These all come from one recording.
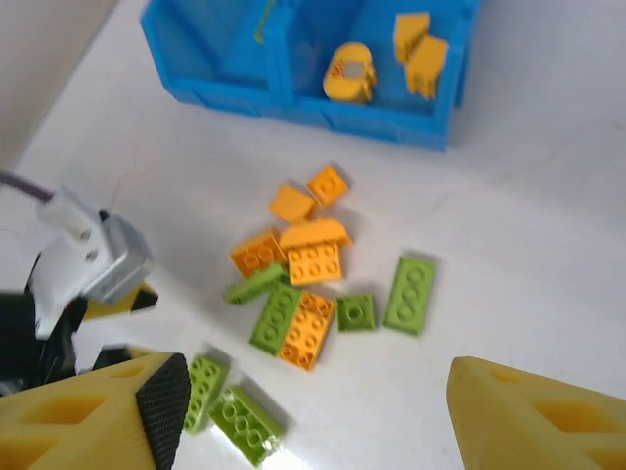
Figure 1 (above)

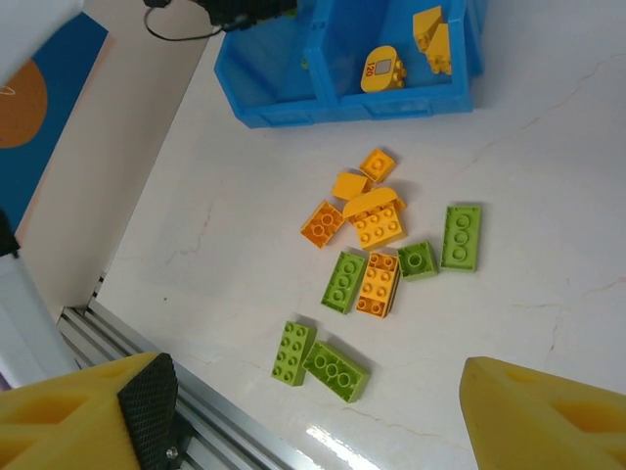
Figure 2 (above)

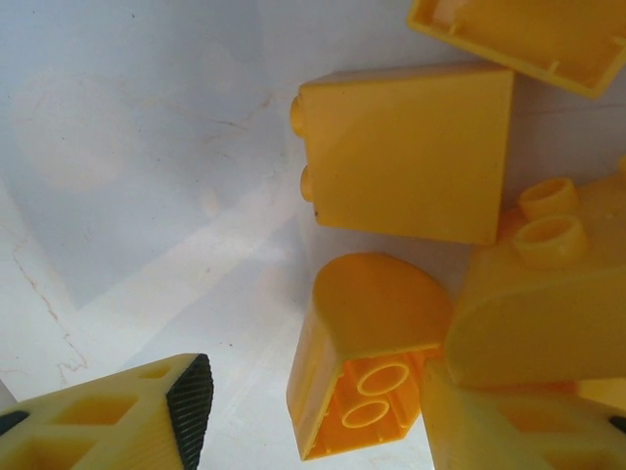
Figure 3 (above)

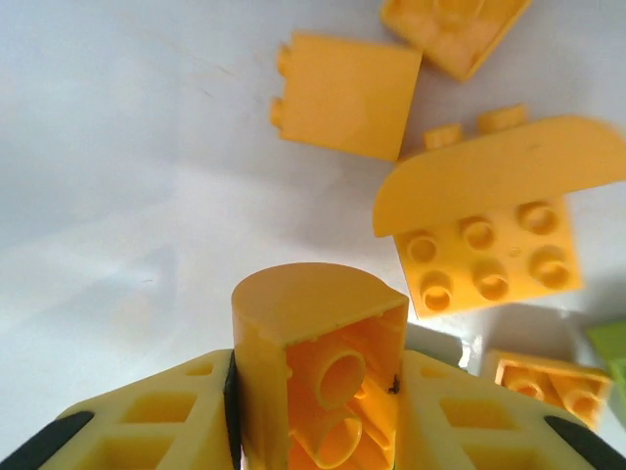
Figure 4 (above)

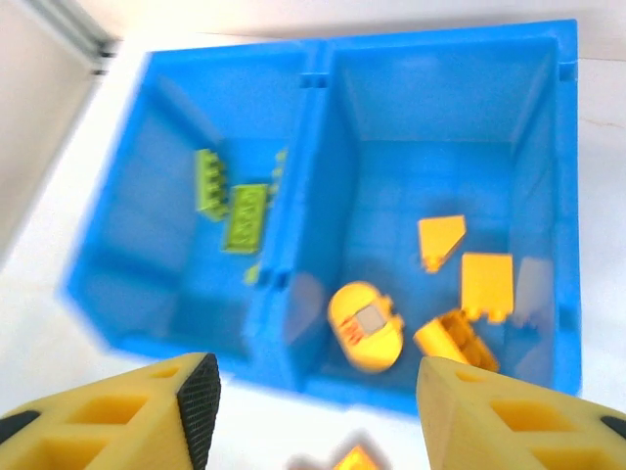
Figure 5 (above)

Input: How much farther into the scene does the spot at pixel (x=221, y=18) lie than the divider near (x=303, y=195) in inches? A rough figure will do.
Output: 8in
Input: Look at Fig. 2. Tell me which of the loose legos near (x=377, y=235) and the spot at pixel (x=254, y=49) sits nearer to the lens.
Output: the loose legos near (x=377, y=235)
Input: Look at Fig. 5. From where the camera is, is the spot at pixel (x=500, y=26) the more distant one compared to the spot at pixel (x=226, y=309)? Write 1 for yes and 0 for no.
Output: 0
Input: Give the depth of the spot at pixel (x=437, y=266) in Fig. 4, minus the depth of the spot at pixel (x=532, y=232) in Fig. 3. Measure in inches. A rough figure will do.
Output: 2in
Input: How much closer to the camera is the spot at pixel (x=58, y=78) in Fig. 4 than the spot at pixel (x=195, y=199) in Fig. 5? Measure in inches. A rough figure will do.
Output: 9in
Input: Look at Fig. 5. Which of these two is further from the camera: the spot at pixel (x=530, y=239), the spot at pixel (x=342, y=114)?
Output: the spot at pixel (x=342, y=114)
